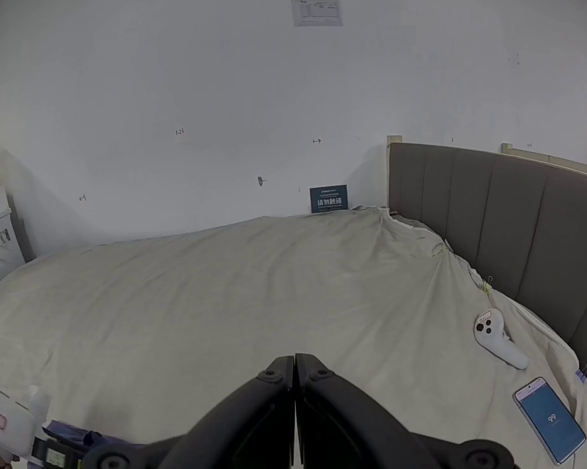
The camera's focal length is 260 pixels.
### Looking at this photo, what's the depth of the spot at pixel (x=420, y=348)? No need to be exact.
~0.38 m

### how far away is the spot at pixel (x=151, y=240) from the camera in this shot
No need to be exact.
~1.08 m

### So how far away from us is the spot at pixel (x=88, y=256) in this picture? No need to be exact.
~0.96 m

